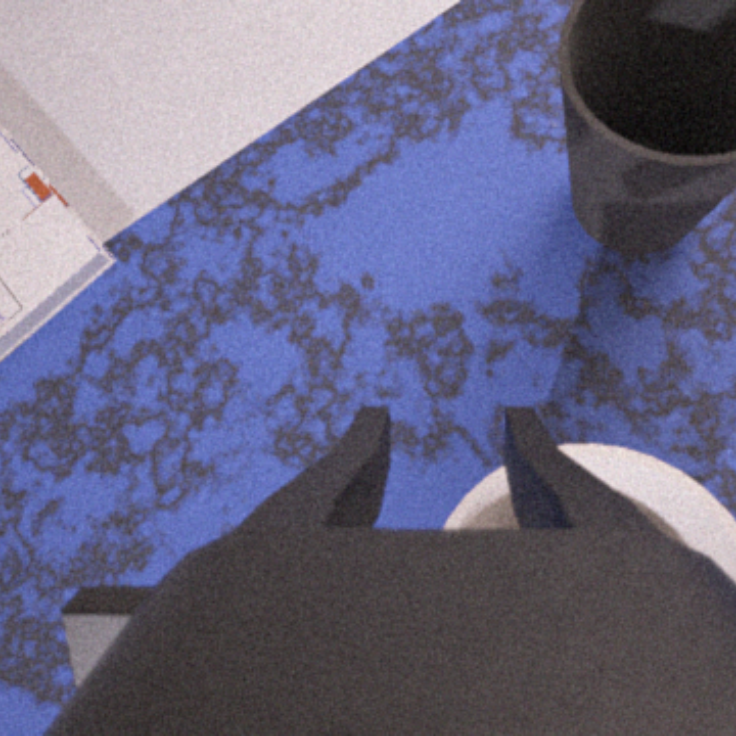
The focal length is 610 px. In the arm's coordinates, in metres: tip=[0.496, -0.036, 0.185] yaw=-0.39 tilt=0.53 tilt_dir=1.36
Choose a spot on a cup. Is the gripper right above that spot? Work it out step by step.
Cup: at (681, 105)
Where the gripper would land: (473, 471)
Gap right in the picture ≈ 0.091 m
Gap up in the picture ≈ 0.152 m
Picture right, in the arm's axes = (cos(yaw), sin(yaw)) = (cos(-0.39), sin(-0.39)) = (0.925, -0.380)
Picture up, in the arm's axes = (-sin(yaw), cos(yaw)) = (0.380, 0.925)
Move = gap right × picture right + gap up × picture up = 0.091 × (0.925, -0.380) + 0.152 × (0.380, 0.925) = (0.142, 0.106) m
Goal = tip + move = (0.496, -0.036) + (0.142, 0.106) = (0.638, 0.070) m
Distance to move = √(0.142² + 0.106²) = 0.177 m
Lined up (within 0.02 m)? 0.177 ≥ 0.02, so no
